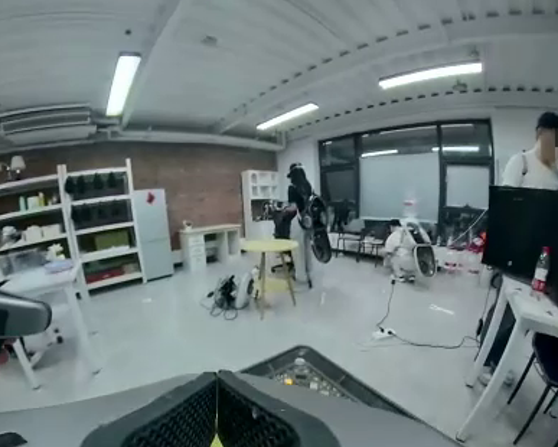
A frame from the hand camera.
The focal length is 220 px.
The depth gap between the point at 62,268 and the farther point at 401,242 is 2.00 metres.
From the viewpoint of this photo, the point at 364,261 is 4.15 metres away.
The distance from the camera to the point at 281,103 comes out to 3.90 metres.
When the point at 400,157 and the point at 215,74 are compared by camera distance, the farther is the point at 400,157.
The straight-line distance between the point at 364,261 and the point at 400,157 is 2.10 metres.
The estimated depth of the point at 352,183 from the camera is 4.97 metres.
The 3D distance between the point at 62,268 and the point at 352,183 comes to 5.16 metres.
